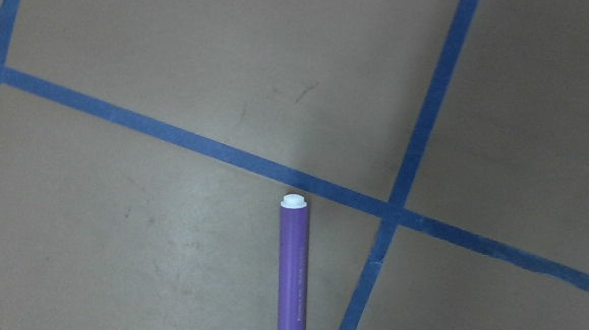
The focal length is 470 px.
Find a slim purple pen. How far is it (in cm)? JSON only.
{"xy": [292, 269], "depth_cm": 27.4}
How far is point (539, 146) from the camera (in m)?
0.271
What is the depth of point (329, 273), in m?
0.286
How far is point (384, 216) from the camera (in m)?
0.280
